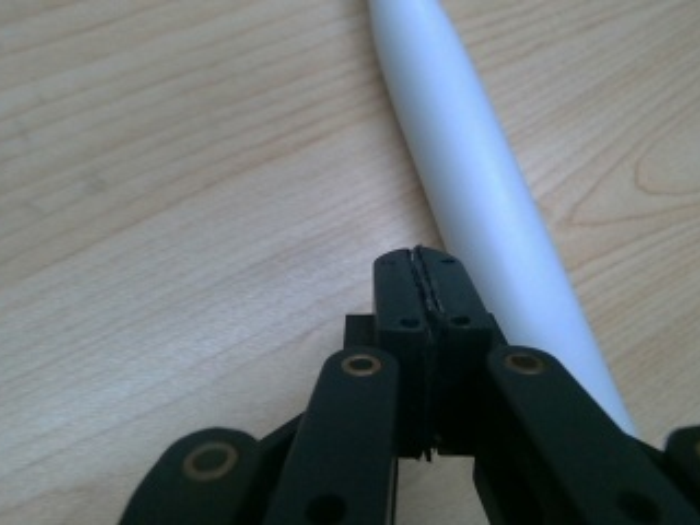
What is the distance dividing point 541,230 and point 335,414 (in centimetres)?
7.9

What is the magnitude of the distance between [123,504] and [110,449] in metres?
0.012

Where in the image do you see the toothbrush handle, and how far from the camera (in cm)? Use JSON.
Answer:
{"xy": [480, 187], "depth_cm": 11.6}

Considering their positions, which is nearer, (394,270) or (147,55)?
(394,270)

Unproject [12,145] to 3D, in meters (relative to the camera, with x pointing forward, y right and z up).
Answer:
(0.127, -0.090, 0.031)

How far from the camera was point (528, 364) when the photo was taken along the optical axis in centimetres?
7.2

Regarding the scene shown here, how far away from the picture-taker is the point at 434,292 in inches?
3.36

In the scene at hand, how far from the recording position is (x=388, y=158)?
0.137 m

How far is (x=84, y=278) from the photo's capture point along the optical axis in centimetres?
11.9

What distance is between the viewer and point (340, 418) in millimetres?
60

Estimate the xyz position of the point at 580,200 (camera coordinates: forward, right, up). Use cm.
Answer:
(14.0, 6.9, 1.9)

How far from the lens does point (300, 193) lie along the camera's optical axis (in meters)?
0.131

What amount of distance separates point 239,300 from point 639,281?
0.112 metres

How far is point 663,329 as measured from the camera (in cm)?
13.0

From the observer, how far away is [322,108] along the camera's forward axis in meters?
0.140

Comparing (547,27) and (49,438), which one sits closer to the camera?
(49,438)

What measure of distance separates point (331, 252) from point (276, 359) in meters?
0.031

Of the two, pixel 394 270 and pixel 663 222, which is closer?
pixel 394 270
